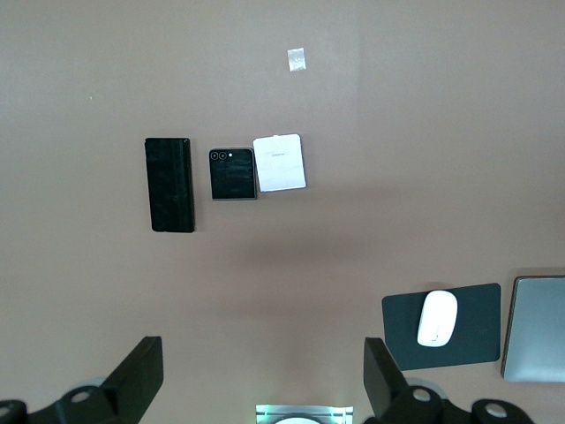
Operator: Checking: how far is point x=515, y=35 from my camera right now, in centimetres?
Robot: 48.2 centimetres
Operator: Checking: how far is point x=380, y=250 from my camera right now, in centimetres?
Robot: 58.2 centimetres
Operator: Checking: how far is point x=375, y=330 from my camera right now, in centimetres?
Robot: 62.5 centimetres
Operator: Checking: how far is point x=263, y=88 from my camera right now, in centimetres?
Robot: 52.2 centimetres
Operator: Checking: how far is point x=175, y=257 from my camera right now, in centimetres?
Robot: 60.5 centimetres
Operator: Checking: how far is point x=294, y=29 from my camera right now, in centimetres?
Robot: 49.4 centimetres
